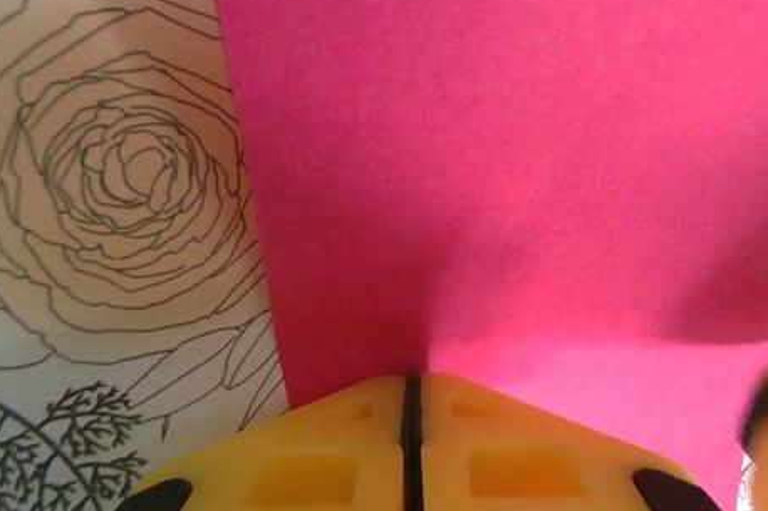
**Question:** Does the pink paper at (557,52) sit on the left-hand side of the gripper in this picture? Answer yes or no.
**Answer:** No

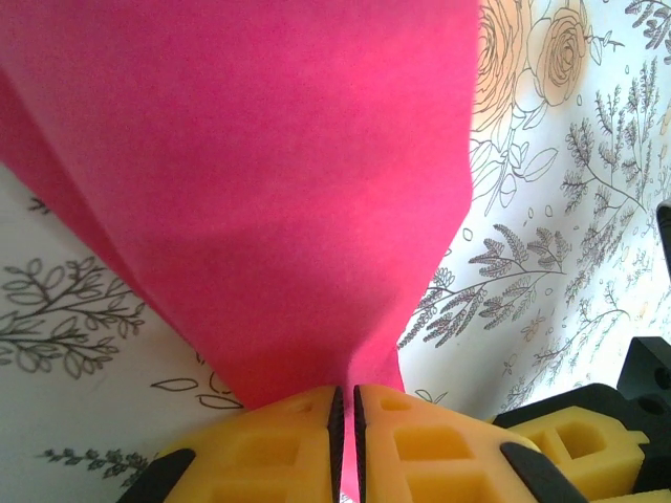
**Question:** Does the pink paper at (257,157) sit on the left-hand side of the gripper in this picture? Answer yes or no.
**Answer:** Yes

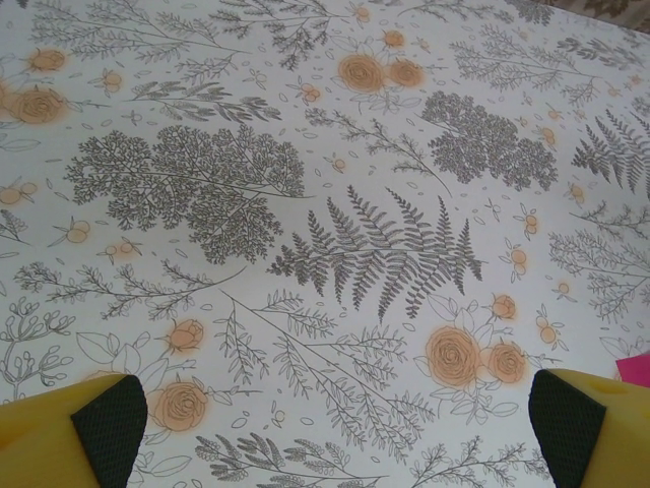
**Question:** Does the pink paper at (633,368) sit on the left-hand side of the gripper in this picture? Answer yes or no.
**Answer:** No

